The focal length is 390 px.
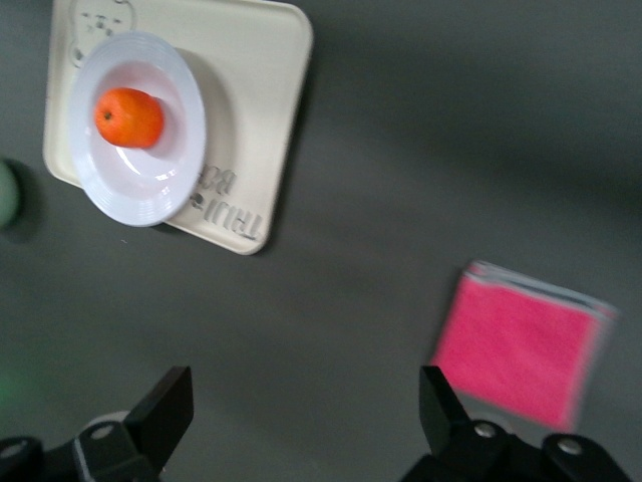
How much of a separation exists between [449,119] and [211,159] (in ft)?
0.884

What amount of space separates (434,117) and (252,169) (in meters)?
0.202

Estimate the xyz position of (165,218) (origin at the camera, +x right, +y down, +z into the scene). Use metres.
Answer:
(-0.188, -0.028, 0.457)

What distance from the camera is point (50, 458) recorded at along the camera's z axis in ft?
0.334

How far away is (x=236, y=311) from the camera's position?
1.564ft

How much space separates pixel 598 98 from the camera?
30.8 centimetres

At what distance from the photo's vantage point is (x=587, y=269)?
1.073 ft

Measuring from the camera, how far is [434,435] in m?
0.126

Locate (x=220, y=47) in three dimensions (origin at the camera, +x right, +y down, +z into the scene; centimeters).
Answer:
(-11.7, -21.9, 43.4)

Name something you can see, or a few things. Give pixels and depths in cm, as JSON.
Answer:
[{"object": "tray", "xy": [271, 101], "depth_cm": 41.8}, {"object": "pink cloth", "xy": [522, 351], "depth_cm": 33.9}, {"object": "plate", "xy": [150, 192], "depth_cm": 47.6}]

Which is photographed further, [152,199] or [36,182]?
[36,182]

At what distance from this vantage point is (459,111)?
0.348 m

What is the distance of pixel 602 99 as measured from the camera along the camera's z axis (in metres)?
0.306

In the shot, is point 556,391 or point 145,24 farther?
point 145,24

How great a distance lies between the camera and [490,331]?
347mm

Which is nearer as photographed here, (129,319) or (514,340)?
(514,340)

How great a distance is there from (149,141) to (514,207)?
0.404m

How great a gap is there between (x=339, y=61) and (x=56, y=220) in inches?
19.34
